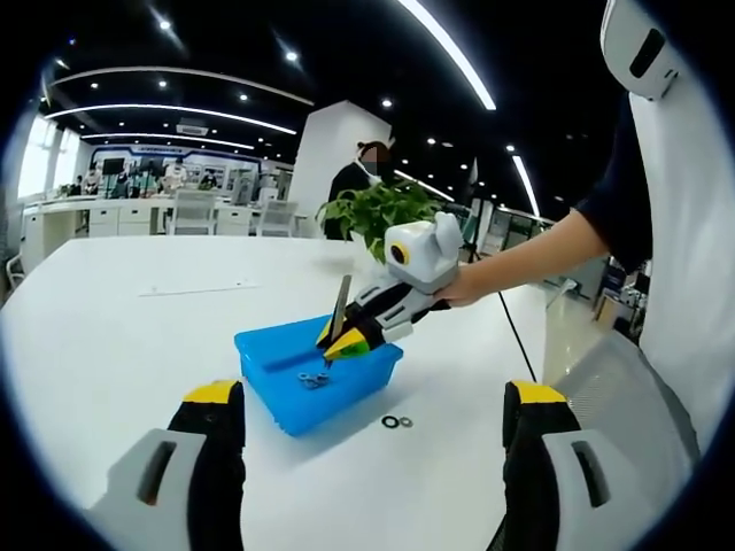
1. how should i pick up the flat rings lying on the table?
pinch them gently by the edges
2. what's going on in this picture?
someone is holding a white and black gripper with yellow tips over a blue bin on a white table, with a green plant and an office-like room behind it.
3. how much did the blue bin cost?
i can't tell the price of the bin from a photo.
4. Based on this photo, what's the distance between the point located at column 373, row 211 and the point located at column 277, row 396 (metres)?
0.623 m
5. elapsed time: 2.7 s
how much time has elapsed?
2.7 seconds have elapsed.
